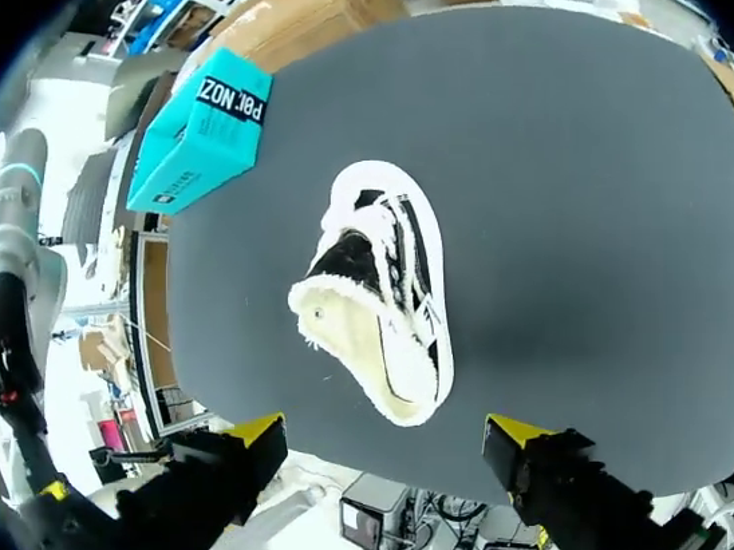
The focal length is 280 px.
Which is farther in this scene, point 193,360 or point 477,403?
point 193,360

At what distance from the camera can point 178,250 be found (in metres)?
0.57

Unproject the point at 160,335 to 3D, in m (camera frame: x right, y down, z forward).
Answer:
(-1.069, 0.267, 1.136)

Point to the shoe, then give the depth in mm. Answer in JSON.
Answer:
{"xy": [377, 291], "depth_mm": 183}

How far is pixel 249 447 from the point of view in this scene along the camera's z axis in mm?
66

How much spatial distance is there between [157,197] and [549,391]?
729mm

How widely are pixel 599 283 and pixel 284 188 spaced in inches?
16.00

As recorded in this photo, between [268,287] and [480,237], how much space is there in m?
0.29

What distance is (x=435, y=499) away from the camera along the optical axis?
2.703ft

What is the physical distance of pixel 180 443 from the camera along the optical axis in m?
0.06

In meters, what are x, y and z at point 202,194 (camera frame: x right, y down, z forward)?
(-0.348, -0.181, 0.511)

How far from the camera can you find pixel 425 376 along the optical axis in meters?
0.22

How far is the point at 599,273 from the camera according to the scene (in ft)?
0.64

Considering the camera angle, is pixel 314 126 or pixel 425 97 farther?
pixel 314 126

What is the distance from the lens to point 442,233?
274 mm

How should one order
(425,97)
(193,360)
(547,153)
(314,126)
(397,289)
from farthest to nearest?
1. (193,360)
2. (314,126)
3. (425,97)
4. (547,153)
5. (397,289)

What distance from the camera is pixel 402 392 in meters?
0.28

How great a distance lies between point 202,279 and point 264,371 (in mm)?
244
